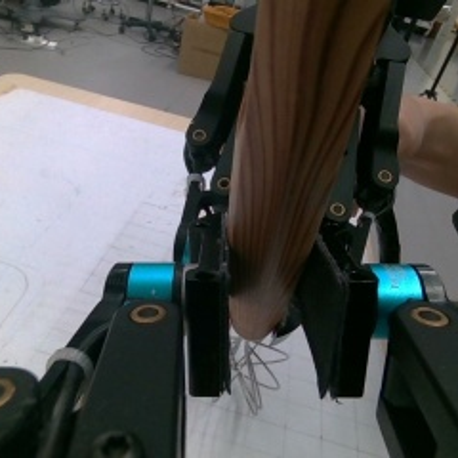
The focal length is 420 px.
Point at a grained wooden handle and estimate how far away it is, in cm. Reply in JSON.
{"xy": [317, 35], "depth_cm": 6.1}
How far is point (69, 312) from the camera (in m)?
0.297
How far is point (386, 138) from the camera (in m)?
0.154
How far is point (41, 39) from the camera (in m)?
2.869
